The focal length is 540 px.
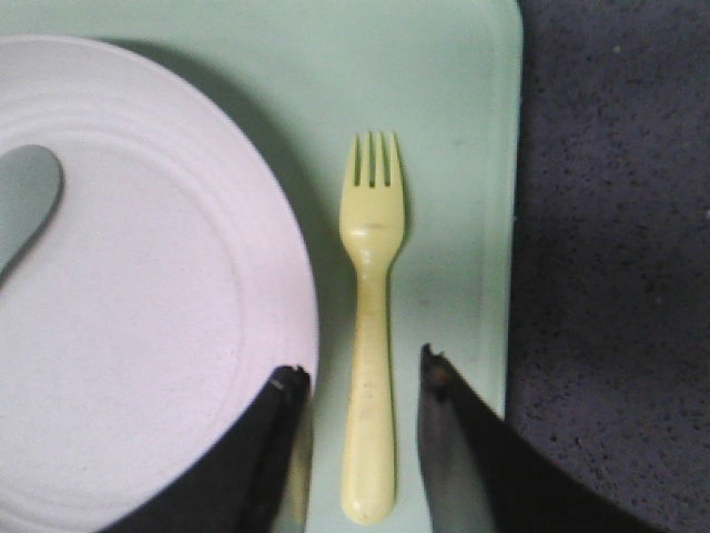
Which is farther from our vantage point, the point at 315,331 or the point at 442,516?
the point at 315,331

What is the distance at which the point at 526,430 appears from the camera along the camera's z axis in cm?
22.1

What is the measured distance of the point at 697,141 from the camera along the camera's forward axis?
0.699 feet

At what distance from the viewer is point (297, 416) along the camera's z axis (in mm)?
95

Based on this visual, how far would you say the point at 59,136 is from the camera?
0.240 m

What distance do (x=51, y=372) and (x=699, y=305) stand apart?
0.269m

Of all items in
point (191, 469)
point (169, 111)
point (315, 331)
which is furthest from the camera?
point (169, 111)

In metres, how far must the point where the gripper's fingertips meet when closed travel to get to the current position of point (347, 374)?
0.114

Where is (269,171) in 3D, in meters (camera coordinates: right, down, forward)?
(-0.030, -0.030, 0.200)

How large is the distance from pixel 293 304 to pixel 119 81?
114 mm

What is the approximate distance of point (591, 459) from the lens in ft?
0.713

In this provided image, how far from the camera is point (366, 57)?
22.7 centimetres

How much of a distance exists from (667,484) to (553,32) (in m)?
0.183

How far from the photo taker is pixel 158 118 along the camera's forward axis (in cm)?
22.6

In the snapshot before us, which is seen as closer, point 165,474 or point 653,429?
point 653,429

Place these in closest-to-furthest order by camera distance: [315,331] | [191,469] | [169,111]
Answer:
[191,469], [315,331], [169,111]

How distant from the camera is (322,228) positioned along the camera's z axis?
9.05 inches

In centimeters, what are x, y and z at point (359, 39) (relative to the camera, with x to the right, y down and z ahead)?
(0.4, -8.8, 22.7)

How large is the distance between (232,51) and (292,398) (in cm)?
18.1

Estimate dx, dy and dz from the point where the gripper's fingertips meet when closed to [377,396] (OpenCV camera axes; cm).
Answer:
(0.8, 2.6, 10.6)

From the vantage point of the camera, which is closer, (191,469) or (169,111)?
(191,469)

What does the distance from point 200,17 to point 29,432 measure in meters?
0.195

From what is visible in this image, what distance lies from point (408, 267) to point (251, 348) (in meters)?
0.075

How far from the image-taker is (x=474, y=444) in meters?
0.080

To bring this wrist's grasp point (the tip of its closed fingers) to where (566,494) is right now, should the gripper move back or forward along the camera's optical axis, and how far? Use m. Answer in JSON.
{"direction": "back", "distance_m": 0.049}

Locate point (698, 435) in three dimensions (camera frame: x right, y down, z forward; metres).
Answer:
(0.134, 0.070, 0.212)

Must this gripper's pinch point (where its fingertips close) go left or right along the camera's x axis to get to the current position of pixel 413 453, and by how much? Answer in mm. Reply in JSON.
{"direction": "right", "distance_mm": 22}
